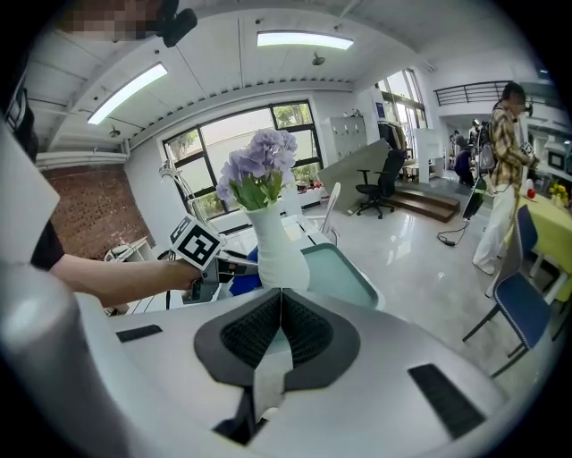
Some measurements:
**Question:** Determine whether the spot at pixel (207, 169) is positioned at a distance of less than 13 ft from the camera.
(1) Yes
(2) No
**Answer:** (1) Yes

**Question:** Along the viewing direction, how far away is the spot at pixel (181, 211)?
(1) 9 ft
(2) 4 ft
**Answer:** (1) 9 ft

**Question:** From the camera, how far is the spot at pixel (336, 119)?
(1) 7 ft
(2) 4 ft
(3) 2 ft
(4) 14 ft
**Answer:** (1) 7 ft

**Question:** More than 1 ft between the camera and the pot located at (273, 250)?
(1) No
(2) Yes
**Answer:** (1) No

**Question:** For this image, determine the depth of the spot at pixel (323, 160).
(1) 1 ft
(2) 10 ft
(3) 5 ft
(4) 3 ft
**Answer:** (2) 10 ft

